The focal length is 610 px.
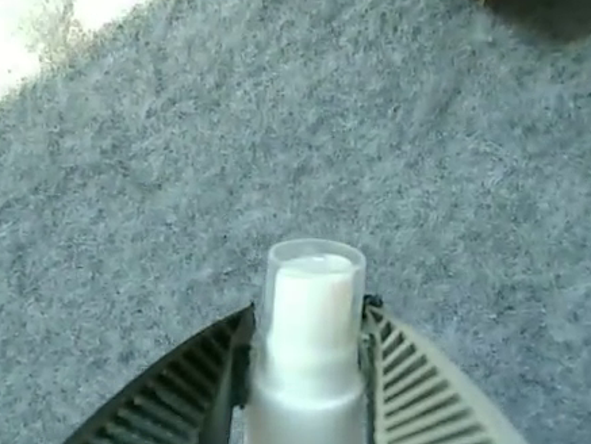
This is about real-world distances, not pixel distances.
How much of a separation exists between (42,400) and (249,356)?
0.140 metres

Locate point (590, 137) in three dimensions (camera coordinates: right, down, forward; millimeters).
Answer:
(85, -24, 179)

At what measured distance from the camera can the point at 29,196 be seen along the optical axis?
22.2 cm

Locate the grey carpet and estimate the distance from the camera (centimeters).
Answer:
(556,183), 18.2 centimeters

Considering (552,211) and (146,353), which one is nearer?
(552,211)

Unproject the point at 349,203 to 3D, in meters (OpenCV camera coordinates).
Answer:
(0.017, -0.006, 0.196)

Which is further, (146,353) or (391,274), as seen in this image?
(146,353)

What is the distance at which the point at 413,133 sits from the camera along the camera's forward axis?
190 millimetres

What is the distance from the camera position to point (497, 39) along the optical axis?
0.601 feet

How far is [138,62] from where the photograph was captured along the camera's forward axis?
0.685 ft

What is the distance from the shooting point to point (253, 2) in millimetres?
198

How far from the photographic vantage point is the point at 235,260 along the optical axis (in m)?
0.205

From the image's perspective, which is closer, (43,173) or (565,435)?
(565,435)

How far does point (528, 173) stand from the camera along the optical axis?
0.184 m

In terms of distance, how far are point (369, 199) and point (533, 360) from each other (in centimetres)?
7.0

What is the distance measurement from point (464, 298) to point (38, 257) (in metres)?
0.151

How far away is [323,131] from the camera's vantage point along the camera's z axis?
0.196 meters

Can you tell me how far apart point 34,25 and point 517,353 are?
0.196 metres
